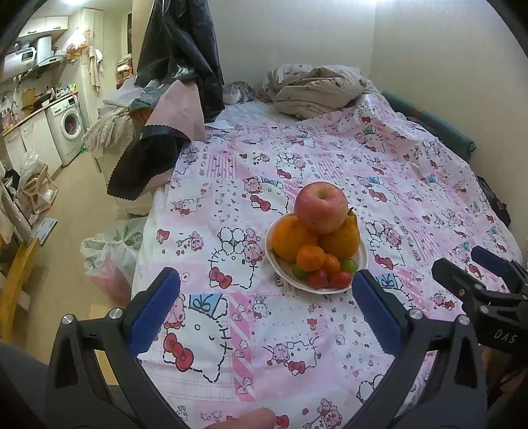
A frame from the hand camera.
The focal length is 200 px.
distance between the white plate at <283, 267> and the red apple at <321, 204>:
129 millimetres.
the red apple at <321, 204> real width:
79 millimetres.
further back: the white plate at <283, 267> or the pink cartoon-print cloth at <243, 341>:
The white plate.
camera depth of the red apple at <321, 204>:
277 millimetres.
